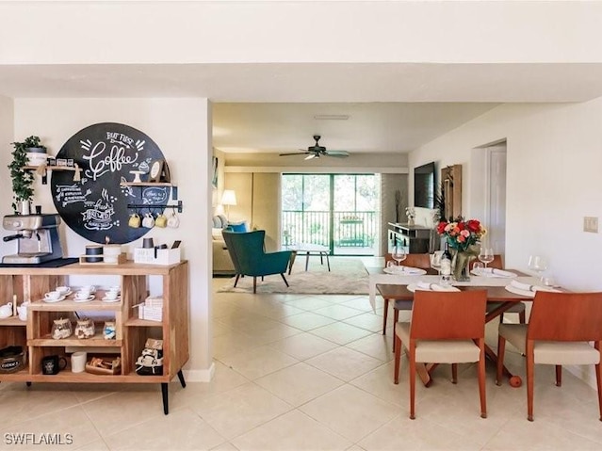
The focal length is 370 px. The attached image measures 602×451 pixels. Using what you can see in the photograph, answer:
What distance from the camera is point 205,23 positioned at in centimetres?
196

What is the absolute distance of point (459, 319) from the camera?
7.36 ft

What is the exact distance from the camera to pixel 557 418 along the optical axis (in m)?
2.25

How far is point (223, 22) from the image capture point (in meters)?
1.96

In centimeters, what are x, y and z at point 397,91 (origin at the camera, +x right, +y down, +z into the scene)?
(62, -86, 240)

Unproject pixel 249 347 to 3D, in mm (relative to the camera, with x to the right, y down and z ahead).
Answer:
(-466, 1101, 3365)

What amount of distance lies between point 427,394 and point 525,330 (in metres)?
0.79

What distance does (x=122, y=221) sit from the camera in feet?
8.70

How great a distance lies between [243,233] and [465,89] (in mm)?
3419

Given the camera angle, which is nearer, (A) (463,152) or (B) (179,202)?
(B) (179,202)

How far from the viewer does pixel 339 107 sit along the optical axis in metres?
4.39

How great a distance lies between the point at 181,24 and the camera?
1966 mm

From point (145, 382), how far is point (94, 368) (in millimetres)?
327

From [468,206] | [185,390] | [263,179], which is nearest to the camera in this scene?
[185,390]

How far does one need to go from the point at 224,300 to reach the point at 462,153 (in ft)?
12.5

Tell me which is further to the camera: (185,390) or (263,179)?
(263,179)

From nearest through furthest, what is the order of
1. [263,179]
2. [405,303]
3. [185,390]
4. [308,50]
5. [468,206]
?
[308,50]
[185,390]
[405,303]
[468,206]
[263,179]

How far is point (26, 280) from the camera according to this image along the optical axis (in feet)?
7.72

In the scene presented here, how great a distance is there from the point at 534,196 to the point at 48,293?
12.9 feet

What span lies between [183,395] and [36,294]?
3.81ft

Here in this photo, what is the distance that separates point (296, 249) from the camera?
259 inches

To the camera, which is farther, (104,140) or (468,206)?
(468,206)

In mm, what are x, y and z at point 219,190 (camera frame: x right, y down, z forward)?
(-1711, -726, 7814)
